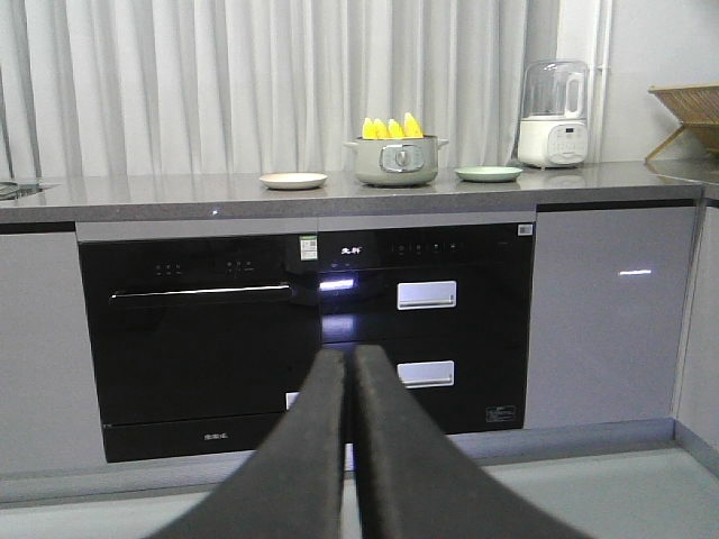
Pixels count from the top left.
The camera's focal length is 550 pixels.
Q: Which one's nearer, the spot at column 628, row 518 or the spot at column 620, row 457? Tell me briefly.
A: the spot at column 628, row 518
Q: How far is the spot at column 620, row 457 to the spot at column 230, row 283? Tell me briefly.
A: Around 127 cm, point to point.
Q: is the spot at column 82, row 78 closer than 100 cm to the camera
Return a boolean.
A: False
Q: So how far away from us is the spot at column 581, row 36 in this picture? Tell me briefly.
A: Roughly 202 cm.
